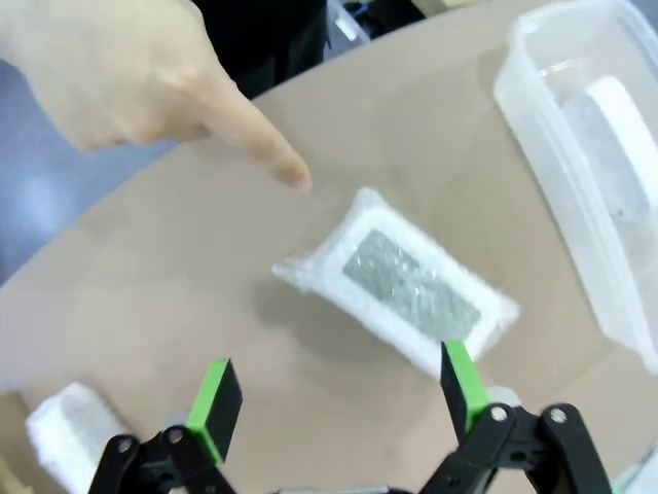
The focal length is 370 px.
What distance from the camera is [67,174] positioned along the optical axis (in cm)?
123.6

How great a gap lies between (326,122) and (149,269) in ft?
0.695

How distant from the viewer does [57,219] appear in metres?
1.228

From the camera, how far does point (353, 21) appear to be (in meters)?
1.102

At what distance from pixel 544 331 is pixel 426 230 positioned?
6.25 inches

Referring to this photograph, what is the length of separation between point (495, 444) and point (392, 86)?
12.64 inches

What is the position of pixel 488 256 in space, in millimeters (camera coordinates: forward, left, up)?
(323, -144, -3)

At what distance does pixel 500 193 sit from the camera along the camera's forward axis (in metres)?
0.325

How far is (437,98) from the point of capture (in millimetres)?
327

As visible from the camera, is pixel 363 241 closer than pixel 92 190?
Yes

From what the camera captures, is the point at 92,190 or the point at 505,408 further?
the point at 92,190

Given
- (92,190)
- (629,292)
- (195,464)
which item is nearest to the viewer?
(195,464)

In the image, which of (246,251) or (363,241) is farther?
(246,251)

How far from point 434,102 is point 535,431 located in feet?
1.024

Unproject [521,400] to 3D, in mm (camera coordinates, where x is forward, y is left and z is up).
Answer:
(319, -189, -147)

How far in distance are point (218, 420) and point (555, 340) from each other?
335mm

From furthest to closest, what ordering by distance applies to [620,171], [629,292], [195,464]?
[620,171]
[629,292]
[195,464]

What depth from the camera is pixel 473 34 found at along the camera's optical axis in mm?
330

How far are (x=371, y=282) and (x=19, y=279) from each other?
1.273ft

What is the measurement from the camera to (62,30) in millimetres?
101

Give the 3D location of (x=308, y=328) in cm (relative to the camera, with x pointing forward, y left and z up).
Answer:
(32.0, 2.0, -6.6)

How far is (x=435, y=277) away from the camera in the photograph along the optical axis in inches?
10.54

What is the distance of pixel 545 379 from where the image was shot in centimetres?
32.0
